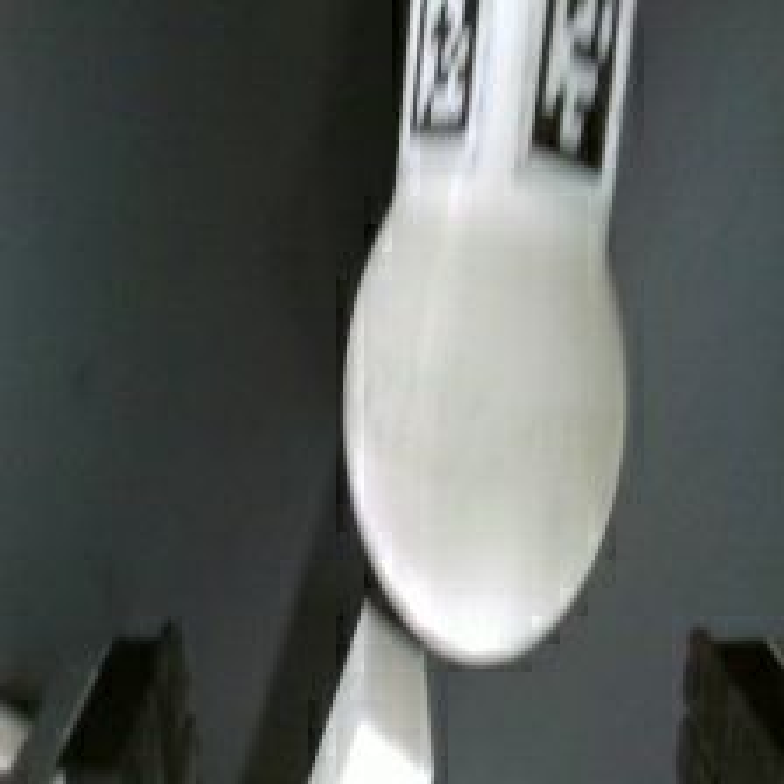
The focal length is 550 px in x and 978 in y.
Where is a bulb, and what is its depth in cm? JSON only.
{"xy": [484, 400], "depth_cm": 9.5}
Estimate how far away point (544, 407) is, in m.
0.096
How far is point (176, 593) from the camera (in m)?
0.163
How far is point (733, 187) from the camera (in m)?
0.150
